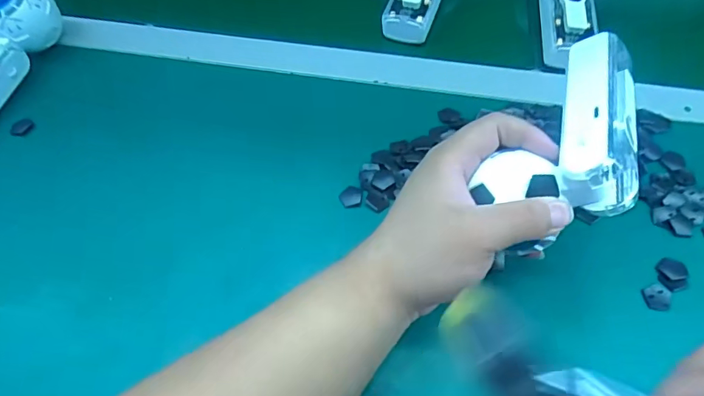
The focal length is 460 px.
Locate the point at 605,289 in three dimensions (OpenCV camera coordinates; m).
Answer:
(0.184, 0.066, 0.334)

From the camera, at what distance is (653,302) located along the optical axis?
32.6cm

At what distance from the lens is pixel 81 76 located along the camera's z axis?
0.435m

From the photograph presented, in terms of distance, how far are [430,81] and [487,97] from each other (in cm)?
5.6

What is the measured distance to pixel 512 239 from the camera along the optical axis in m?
0.237

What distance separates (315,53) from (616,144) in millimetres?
304

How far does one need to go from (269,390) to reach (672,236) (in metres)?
0.317

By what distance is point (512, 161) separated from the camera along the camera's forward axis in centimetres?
27.4

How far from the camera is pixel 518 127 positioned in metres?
0.273

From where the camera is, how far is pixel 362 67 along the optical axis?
17.54 inches

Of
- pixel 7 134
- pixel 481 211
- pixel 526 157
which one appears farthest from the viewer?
pixel 7 134

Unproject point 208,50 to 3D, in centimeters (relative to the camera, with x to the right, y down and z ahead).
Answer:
(-14.4, -14.8, 46.2)

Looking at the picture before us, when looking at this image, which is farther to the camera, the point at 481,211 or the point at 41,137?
the point at 41,137

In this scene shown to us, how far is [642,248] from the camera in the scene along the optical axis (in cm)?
34.8

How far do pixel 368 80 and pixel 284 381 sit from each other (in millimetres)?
295

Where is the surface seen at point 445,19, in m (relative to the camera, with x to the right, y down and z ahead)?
(0.110, -0.210, 0.539)

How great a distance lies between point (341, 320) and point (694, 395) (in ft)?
0.513

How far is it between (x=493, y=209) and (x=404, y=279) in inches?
2.38

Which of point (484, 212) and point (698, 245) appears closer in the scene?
point (484, 212)

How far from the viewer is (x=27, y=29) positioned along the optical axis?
0.417 meters

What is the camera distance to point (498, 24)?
532 mm

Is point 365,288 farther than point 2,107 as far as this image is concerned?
No

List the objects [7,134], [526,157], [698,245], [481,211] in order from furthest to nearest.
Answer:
1. [7,134]
2. [698,245]
3. [526,157]
4. [481,211]
